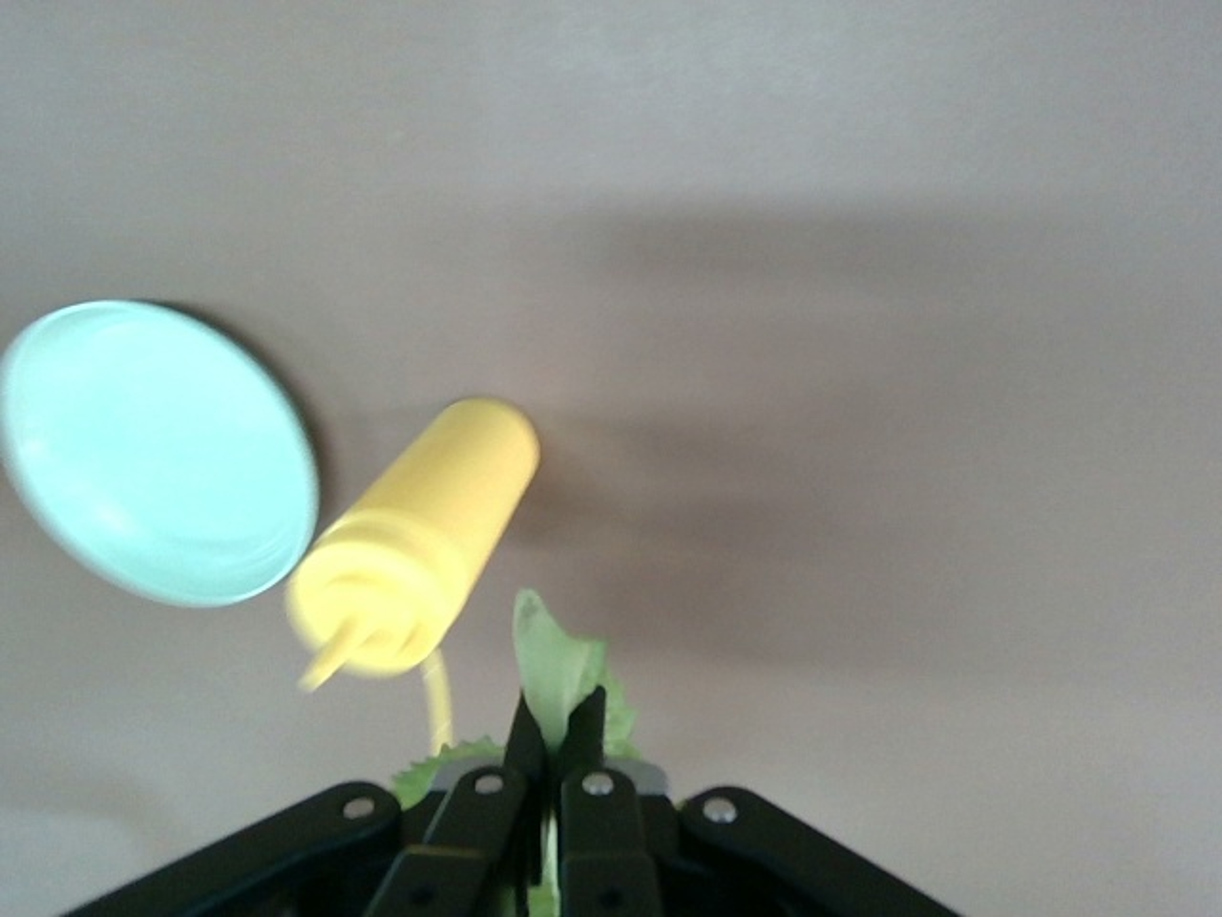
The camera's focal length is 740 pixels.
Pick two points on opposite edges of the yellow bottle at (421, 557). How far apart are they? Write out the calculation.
Actual size ≈ 6.3 cm
Opposite edges: (360, 498), (465, 601)
Size in the image = √((465 − 360)² + (601 − 498)²) = 147 px
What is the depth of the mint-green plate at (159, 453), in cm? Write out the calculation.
Actual size ≈ 20.1 cm
Opposite edges: (30, 324), (281, 576)
Size in the image = √((281 − 30)² + (576 − 324)²) = 356 px
Distance from the camera = focal length × actual size / size in the image = 740 × 20.1 / 356 = 41.8 cm
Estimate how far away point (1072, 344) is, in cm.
36.9
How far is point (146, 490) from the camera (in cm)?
47.6
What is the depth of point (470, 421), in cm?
39.4
